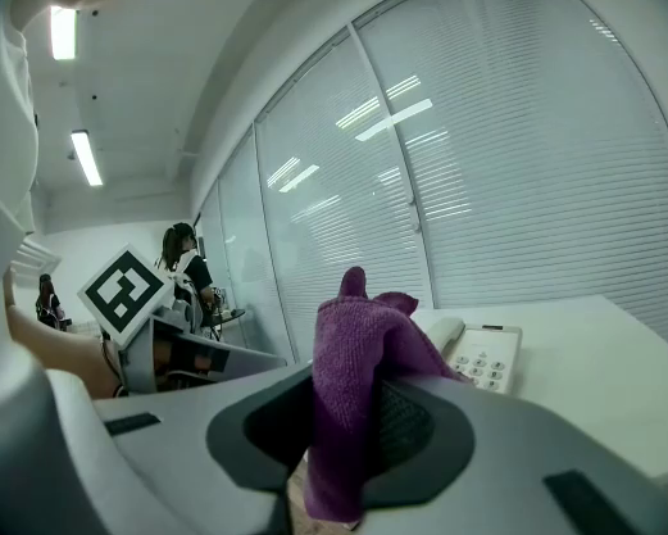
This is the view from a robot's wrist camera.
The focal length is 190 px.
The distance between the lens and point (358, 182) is 34 in.
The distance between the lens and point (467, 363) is 10 in.
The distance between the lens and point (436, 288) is 28 in.
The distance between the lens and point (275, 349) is 69 in.
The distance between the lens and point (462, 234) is 24 in.
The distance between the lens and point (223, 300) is 70 in.
